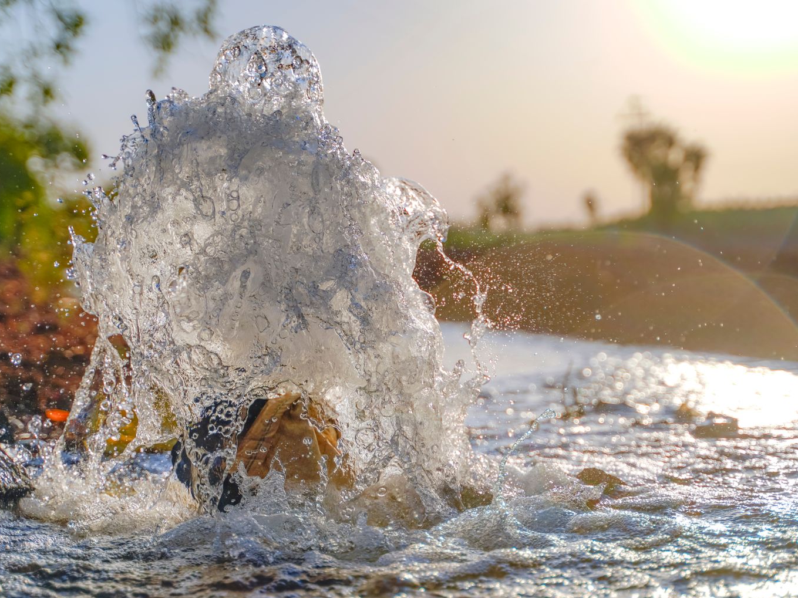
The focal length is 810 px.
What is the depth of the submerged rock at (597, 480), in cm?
400.6
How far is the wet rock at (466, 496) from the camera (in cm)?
355.9
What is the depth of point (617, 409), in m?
6.47
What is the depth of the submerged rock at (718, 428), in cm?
541.8
